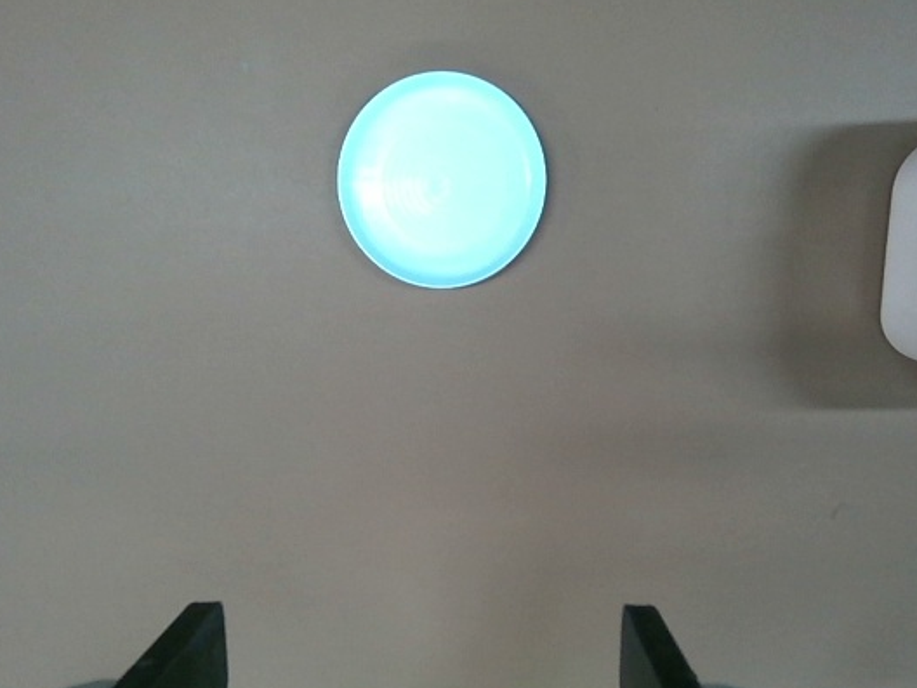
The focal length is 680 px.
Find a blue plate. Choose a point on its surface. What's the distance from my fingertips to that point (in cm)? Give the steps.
Where the fingertips would meet: pixel (423, 642), depth ≈ 16.4 cm
Blue plate: pixel (443, 162), depth ≈ 60.2 cm
Ahead = object depth - fingertip depth = 60.2 - 16.4 = 43.8 cm
Right of the fingertips ≈ -0.9 cm
Down from the fingertips ≈ -26.4 cm
Total distance = √(ahead² + right² + down²) = √(43.8² + (-0.9)² + (-26.4)²) = 51.1 cm
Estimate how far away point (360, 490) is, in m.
0.677
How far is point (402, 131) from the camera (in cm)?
59.7
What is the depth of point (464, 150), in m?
0.599
